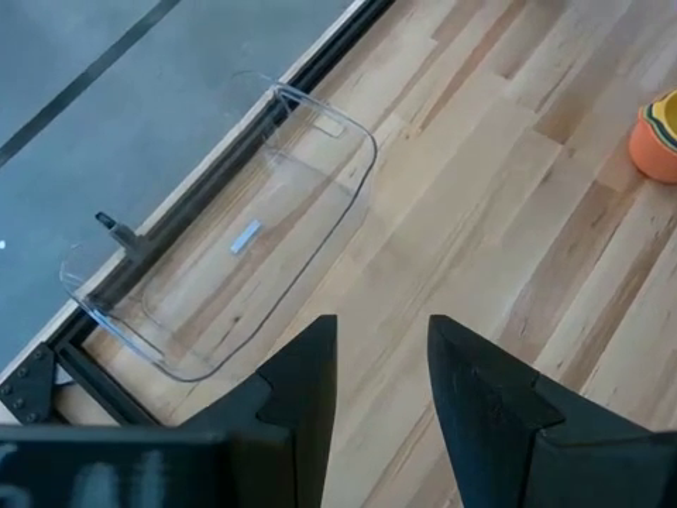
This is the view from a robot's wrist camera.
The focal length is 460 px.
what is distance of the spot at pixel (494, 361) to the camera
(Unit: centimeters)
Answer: Roughly 8.0 centimeters from the viewpoint.
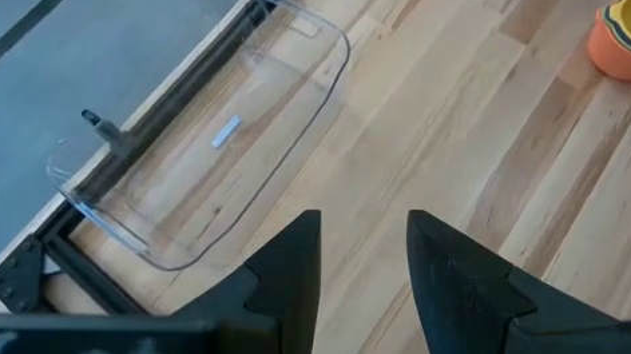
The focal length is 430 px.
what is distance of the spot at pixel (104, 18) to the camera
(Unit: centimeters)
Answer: Roughly 165.2 centimeters from the viewpoint.
